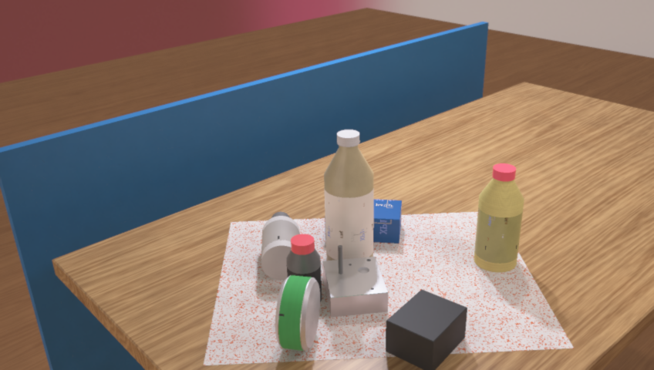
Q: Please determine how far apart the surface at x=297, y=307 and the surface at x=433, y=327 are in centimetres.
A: 15.4 cm
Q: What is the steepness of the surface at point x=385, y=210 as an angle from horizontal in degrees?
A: 0°
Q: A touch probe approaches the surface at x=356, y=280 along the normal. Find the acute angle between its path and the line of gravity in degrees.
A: 0°
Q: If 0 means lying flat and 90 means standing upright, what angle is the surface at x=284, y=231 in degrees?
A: 12°
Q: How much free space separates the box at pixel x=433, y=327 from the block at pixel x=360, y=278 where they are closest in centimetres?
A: 4.1 cm
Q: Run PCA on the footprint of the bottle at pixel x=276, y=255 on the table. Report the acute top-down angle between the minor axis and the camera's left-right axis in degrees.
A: 4°
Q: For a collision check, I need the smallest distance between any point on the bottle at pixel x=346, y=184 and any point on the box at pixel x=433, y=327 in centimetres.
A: 13.4 cm
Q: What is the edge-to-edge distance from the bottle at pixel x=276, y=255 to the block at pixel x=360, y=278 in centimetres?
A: 2.9 cm
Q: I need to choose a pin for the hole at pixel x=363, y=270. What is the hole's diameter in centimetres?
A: 1.5 cm
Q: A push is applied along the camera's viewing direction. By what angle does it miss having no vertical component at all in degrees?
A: 26°
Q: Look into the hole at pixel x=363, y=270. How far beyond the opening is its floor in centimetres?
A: 0.3 cm
